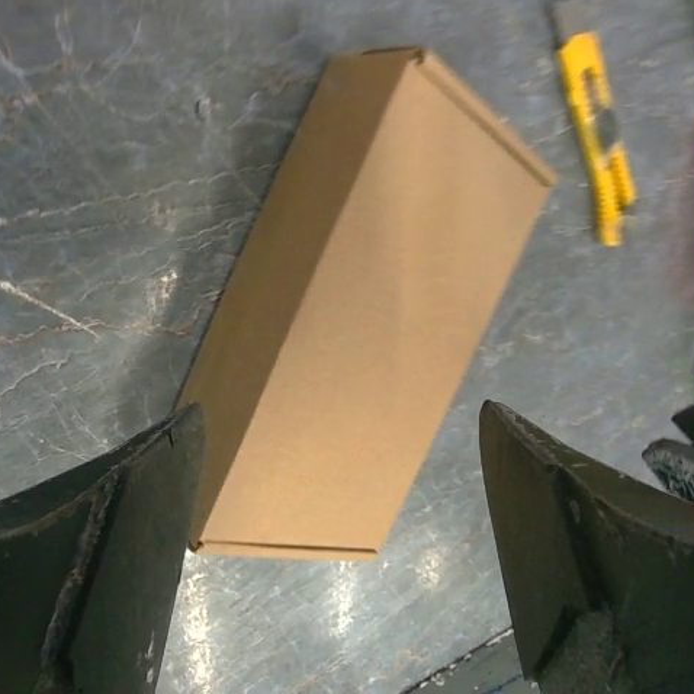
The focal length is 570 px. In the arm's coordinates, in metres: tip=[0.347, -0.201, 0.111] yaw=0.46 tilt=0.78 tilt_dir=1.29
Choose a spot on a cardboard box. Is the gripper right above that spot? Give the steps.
Cardboard box: pixel (384, 250)
Where the gripper would land: (248, 361)
Offset right in the image ~ 0.045 m
Offset up in the image ~ 0.035 m
Image right, in the arm's axes = (cos(yaw), sin(yaw)) = (cos(0.46), sin(0.46)) = (0.896, 0.444)
Image up, in the arm's axes = (-sin(yaw), cos(yaw)) = (-0.444, 0.896)
Move = offset right * image right + offset up * image up = 0.045 * (0.896, 0.444) + 0.035 * (-0.444, 0.896) = (0.025, 0.051) m
New position = tip + move = (0.347, -0.201) + (0.025, 0.051) = (0.372, -0.150) m
Length of the move = sqrt(0.025**2 + 0.051**2) = 0.057 m
Lined up (within 0.02 m)? 0.057 >= 0.02, so no
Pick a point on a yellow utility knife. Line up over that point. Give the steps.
Yellow utility knife: pixel (590, 99)
Where the gripper would land: (248, 361)
Offset right in the image ~ 0.208 m
Offset up in the image ~ 0.095 m
Image right, in the arm's axes = (cos(yaw), sin(yaw)) = (cos(0.46), sin(0.46)) = (0.896, 0.444)
Image up, in the arm's axes = (-sin(yaw), cos(yaw)) = (-0.444, 0.896)
Move = offset right * image right + offset up * image up = 0.208 * (0.896, 0.444) + 0.095 * (-0.444, 0.896) = (0.144, 0.177) m
New position = tip + move = (0.347, -0.201) + (0.144, 0.177) = (0.491, -0.024) m
Length of the move = sqrt(0.144**2 + 0.177**2) = 0.228 m
Lined up before moving (within 0.02 m)? 0.228 >= 0.02, so no
